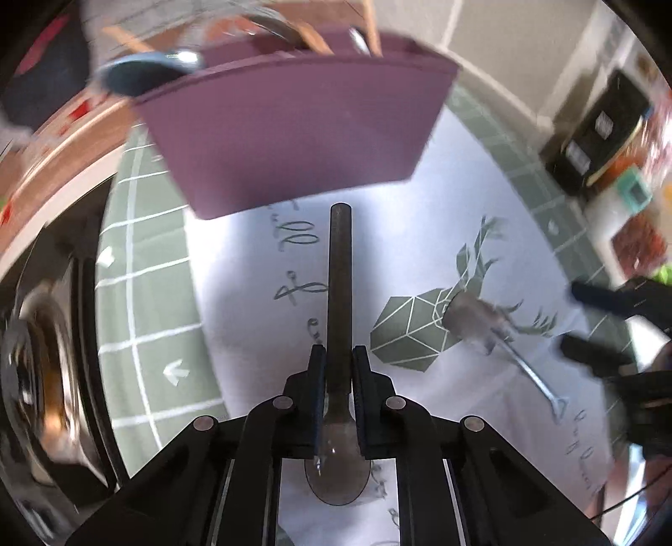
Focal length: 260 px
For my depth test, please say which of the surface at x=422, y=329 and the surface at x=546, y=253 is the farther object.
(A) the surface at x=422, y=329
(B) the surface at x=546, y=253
(B) the surface at x=546, y=253
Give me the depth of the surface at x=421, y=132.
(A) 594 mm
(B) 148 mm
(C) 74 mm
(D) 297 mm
(B) 148 mm
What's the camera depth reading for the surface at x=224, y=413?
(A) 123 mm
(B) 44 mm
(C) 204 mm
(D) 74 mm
(A) 123 mm
